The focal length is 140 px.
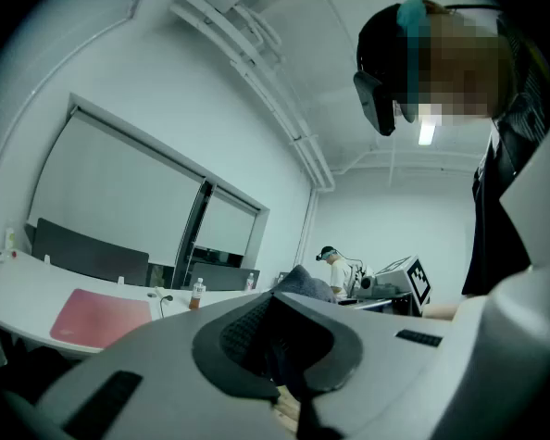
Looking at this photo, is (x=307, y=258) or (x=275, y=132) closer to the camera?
(x=275, y=132)

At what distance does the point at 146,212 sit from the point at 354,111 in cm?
284.6

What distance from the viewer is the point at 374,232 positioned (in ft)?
6.954

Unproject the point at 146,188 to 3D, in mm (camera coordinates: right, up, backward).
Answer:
(-959, 247, -815)

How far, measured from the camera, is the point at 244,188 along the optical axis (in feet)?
4.637

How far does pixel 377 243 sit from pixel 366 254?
0.268 m

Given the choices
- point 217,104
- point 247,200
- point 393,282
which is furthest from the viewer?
point 247,200

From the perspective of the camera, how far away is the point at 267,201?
1.703 m

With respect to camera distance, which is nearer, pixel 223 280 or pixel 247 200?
pixel 223 280

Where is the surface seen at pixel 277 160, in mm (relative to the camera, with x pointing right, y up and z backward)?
(34, 810, -1832)

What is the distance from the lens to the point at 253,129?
1447 millimetres

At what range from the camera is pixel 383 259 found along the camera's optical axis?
1903mm

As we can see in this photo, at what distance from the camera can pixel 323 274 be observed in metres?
2.328

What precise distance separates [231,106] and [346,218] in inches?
96.66

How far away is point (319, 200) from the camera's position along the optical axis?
9.369 feet

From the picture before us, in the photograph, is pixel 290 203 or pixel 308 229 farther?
pixel 308 229

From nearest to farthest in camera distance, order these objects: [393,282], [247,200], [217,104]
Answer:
[393,282], [217,104], [247,200]

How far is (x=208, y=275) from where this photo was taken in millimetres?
1054

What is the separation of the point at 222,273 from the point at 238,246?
0.498 metres

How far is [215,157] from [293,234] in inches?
65.57

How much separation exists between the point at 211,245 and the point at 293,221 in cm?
136.8

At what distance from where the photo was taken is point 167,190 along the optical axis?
0.943 m

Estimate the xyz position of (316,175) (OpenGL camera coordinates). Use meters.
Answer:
(0.774, 0.839, -2.529)
